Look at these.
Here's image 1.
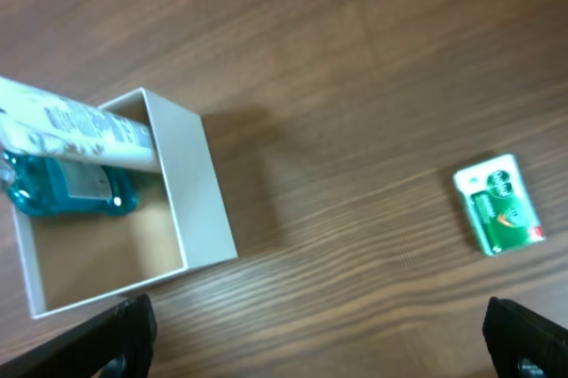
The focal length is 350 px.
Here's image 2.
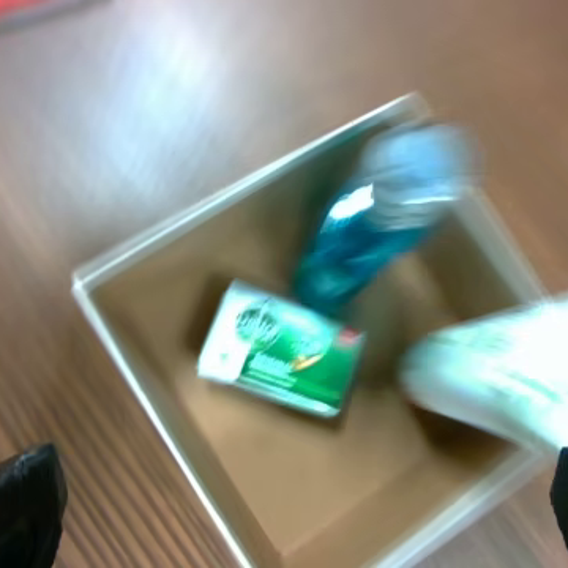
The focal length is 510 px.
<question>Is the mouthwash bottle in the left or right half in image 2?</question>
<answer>right</answer>
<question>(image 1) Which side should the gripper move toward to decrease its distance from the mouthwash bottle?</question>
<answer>left</answer>
